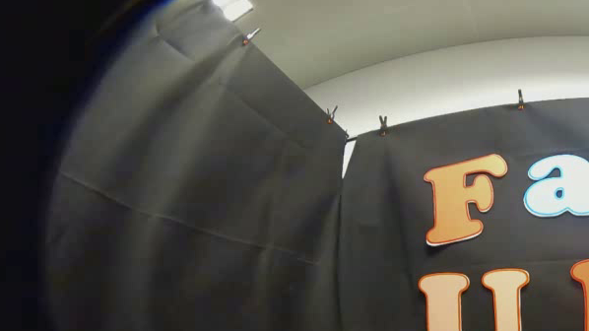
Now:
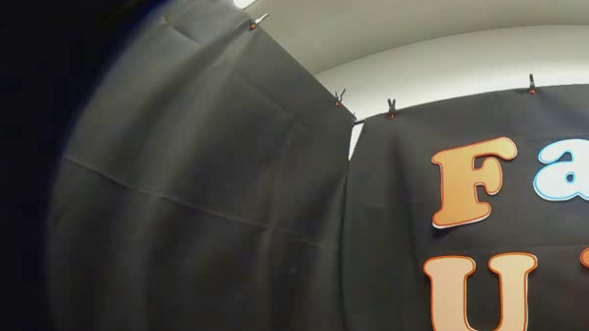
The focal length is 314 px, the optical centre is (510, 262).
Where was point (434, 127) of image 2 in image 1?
[426, 144]
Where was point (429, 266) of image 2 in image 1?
[424, 283]
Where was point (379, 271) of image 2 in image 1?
[375, 287]
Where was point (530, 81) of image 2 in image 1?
[519, 96]
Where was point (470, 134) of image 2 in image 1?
[461, 151]
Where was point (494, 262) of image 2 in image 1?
[488, 278]
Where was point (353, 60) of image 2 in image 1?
[343, 75]
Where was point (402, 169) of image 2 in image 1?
[395, 187]
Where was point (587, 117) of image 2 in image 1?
[575, 132]
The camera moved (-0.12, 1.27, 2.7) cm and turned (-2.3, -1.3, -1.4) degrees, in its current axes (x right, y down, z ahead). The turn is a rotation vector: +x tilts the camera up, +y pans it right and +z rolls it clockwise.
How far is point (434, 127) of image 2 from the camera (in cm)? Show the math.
Same point in image 1: (426, 144)
Lens distortion: too large to triangulate
Depth by eye ≈ 114.7 cm
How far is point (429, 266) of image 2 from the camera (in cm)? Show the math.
Same point in image 1: (424, 283)
Lens distortion: small
Corrected for the turn = (424, 283) rotated by (2.3, 1.3, 1.4) degrees = (431, 268)
Parallax in x = 431 − 429 = 2 px, too small to triangulate
Depth by eye ≈ 94.5 cm
